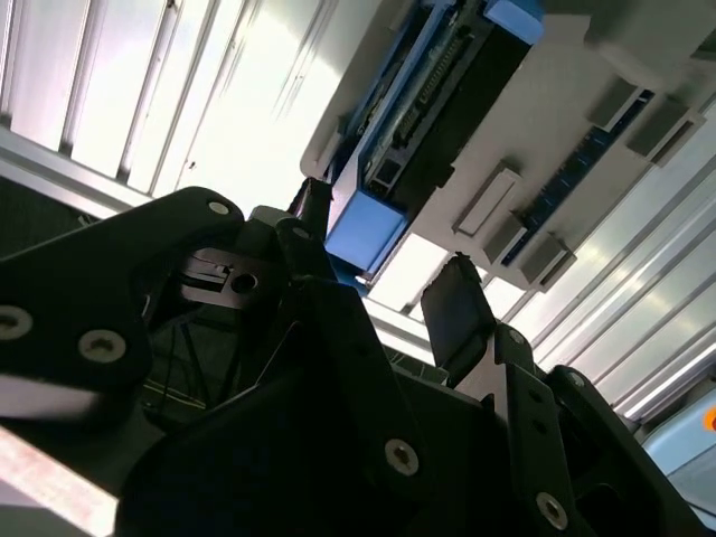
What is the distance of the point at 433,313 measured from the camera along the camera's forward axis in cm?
14.9

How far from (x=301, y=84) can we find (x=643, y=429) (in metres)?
0.449

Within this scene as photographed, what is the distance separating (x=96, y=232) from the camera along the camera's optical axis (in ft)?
0.259

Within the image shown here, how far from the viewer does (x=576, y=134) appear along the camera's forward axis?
290 mm

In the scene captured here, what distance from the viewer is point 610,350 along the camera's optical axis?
395 millimetres

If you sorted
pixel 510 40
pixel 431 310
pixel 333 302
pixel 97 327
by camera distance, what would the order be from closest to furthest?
pixel 97 327, pixel 333 302, pixel 510 40, pixel 431 310

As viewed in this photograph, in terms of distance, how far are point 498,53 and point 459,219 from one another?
0.192 m

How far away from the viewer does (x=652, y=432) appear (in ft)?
1.354

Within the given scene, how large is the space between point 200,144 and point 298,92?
0.254ft

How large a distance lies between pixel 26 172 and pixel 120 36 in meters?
0.123

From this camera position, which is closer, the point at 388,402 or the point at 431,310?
the point at 388,402

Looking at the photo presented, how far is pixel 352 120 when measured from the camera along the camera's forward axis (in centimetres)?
28.5

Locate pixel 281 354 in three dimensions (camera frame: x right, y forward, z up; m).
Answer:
(-0.015, 0.091, -0.018)

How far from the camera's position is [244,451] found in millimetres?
64

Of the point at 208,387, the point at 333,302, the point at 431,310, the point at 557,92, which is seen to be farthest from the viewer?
the point at 208,387

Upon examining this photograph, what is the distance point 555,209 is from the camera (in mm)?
289

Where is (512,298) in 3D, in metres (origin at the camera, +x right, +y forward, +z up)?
(0.130, 0.368, -0.026)

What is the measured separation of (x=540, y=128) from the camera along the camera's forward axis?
28.8 cm

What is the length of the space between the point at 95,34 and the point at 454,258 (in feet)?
0.872

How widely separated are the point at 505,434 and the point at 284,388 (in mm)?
42

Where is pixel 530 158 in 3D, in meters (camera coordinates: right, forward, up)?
(0.118, 0.298, 0.073)

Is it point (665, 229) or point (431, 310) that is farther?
point (665, 229)

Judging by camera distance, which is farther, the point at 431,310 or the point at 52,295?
the point at 431,310
